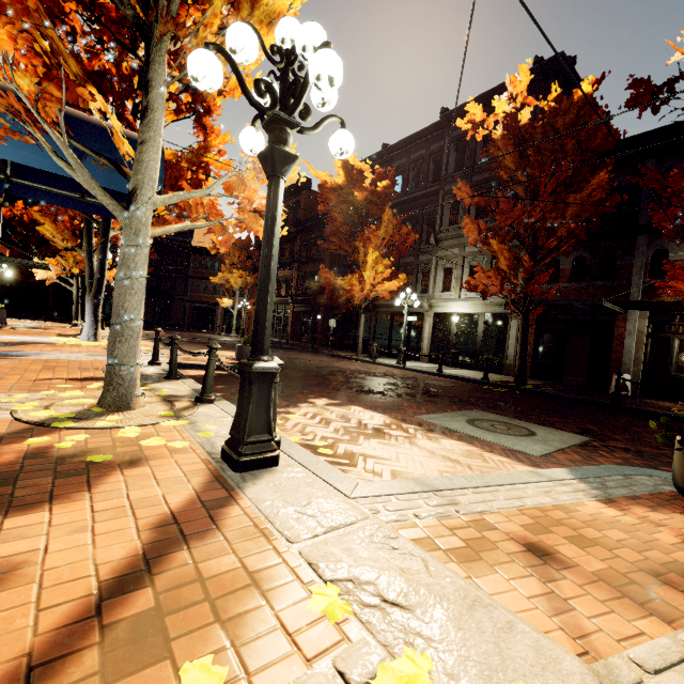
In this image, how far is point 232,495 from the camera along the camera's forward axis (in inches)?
93.4

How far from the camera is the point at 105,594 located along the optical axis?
1449 mm

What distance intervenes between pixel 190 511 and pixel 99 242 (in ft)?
42.1

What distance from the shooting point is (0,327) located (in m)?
14.6

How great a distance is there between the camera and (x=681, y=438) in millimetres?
2936

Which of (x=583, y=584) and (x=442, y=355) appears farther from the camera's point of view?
(x=442, y=355)

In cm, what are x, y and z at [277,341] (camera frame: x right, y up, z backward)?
(-558, 5, -2950)

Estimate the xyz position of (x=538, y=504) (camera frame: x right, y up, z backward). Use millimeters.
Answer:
(1521, -1264, -2652)

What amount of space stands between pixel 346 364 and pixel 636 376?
11012 millimetres

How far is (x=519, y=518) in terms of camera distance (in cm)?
245

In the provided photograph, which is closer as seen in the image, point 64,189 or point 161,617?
point 161,617

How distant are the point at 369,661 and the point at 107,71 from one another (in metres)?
13.5

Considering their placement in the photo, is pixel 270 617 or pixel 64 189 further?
pixel 64 189

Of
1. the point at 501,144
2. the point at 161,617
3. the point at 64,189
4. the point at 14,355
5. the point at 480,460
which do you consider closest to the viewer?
the point at 161,617

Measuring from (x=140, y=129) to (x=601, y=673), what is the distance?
5977mm

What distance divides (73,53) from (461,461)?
13272 mm

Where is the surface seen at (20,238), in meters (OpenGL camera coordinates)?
(-30.31, 9.73, -32.28)

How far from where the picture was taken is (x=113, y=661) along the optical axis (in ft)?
3.87

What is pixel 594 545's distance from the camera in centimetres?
222

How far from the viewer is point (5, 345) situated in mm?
9094

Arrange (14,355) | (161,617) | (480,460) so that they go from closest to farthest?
1. (161,617)
2. (480,460)
3. (14,355)

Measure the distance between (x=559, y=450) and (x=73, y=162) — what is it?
6844 millimetres

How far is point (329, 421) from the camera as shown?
16.7 feet
